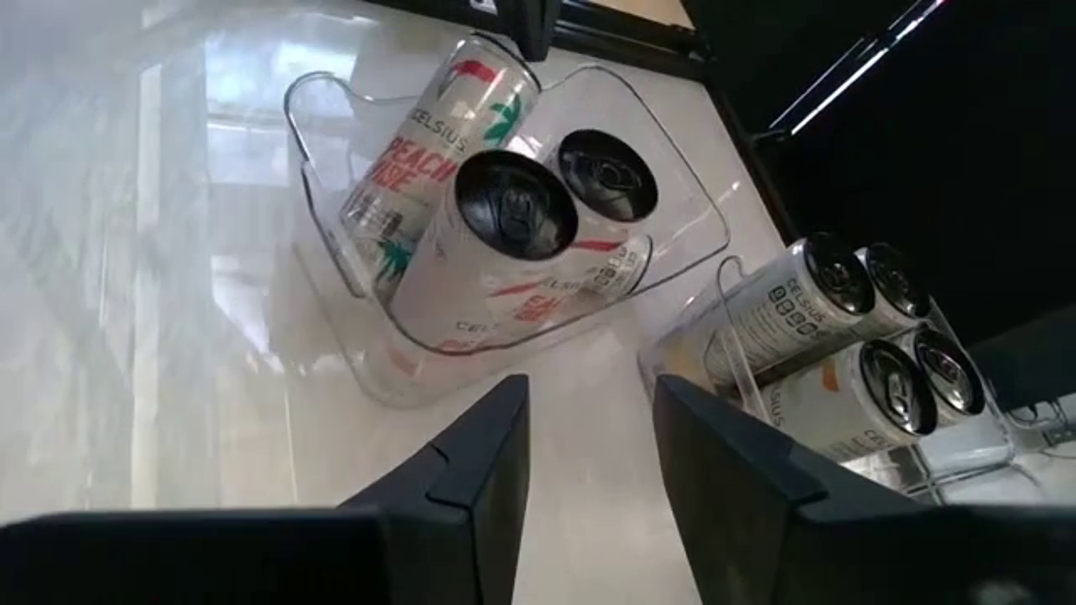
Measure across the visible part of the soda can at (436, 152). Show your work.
Actual size ≈ 14.2 cm
Edges: (360, 253), (512, 54)
Size in the image = sqrt((512 - 360)^2 + (253 - 54)^2) = 250 px
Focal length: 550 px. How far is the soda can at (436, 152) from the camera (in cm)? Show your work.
Depth = focal length * actual size / size in the image = 550 * 14.2 / 250 = 31.2 cm
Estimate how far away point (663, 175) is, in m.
0.57
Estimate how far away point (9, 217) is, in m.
0.28
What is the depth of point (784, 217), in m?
0.61
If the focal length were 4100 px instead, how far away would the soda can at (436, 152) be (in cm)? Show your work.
Depth = focal length * actual size / size in the image = 4100 * 14.2 / 250 = 232.9 cm
